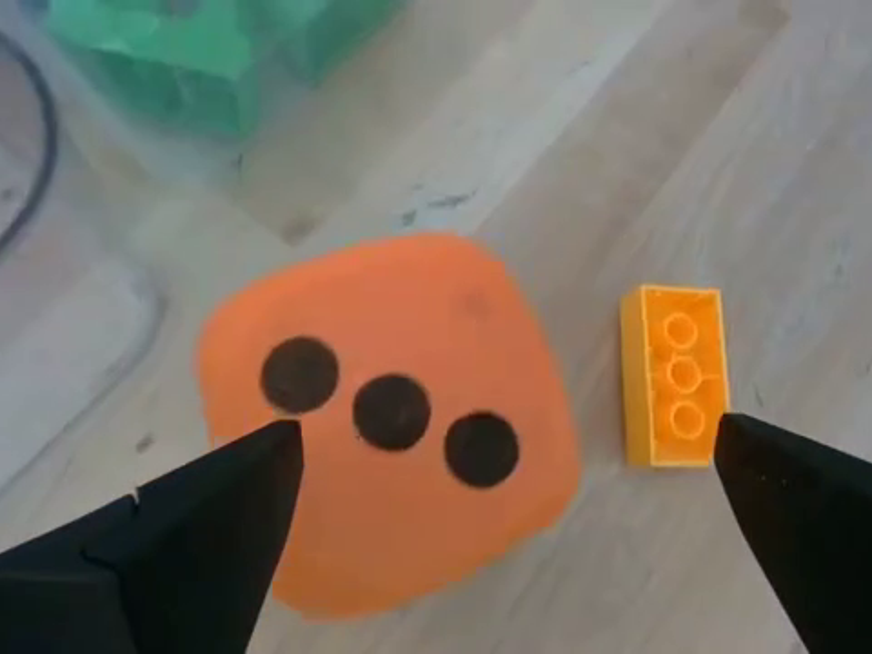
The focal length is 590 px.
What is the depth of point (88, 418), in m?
0.191
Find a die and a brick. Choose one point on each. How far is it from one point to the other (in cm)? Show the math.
Die: pixel (393, 418), depth ~ 12.8 cm
Brick: pixel (674, 373), depth ~ 21.1 cm
Offset across the image ~ 9.3 cm
Depth offset = 21.1 - 12.8 = 8.3 cm
Distance = sqrt(offset across the image**2 + depth offset**2) = sqrt(9.3**2 + 8.3**2) = 12.5 cm
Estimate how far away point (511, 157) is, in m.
0.240
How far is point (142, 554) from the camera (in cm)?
6.2
